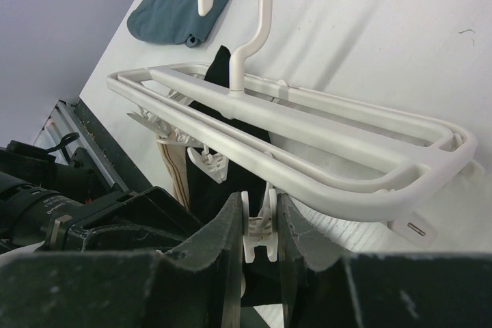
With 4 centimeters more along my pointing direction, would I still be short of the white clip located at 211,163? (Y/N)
Y
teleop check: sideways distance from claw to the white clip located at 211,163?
left by 4.4 centimeters
